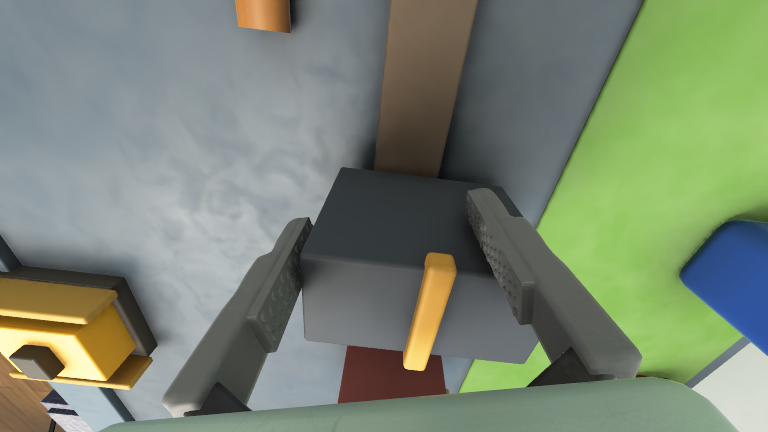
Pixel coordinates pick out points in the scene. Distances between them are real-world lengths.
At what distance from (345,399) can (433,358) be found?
6.8 centimetres

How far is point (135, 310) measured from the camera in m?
0.267

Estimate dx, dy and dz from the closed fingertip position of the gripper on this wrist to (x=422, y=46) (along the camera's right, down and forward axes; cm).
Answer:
(1.6, -8.2, 0.3)

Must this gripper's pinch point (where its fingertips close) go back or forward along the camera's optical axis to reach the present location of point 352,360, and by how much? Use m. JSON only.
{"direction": "forward", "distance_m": 0.062}

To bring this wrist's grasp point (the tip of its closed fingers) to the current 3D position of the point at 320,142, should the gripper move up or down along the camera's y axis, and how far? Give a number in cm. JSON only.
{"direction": "up", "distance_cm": 4.7}

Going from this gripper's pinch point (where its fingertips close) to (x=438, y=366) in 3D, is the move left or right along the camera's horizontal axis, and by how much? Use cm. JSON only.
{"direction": "right", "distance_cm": 3.6}

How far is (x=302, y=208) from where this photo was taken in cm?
20.6

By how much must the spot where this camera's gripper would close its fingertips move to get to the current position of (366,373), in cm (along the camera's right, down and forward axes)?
(-1.4, 10.6, 5.6)

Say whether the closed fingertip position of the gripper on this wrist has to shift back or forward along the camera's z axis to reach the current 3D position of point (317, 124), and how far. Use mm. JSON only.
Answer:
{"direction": "forward", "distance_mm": 40}

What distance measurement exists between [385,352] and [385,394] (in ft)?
0.094

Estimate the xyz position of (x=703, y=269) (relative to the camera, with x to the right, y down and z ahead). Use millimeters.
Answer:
(222, 37, 197)

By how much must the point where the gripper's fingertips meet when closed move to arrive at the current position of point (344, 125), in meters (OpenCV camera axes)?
(-0.027, -0.055, 0.039)

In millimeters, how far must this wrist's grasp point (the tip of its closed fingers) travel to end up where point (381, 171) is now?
47

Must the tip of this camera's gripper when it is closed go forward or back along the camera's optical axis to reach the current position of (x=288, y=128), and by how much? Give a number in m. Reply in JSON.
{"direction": "forward", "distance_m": 0.042}

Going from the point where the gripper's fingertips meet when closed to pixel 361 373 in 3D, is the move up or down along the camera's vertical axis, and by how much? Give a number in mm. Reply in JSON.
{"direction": "down", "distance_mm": 106}

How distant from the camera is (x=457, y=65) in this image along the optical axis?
14.1 centimetres

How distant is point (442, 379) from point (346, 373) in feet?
0.214

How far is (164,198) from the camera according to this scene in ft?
0.680

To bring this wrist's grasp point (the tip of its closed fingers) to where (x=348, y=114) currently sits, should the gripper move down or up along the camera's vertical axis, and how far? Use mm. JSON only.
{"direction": "up", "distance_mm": 61}

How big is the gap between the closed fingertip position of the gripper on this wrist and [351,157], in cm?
6.7
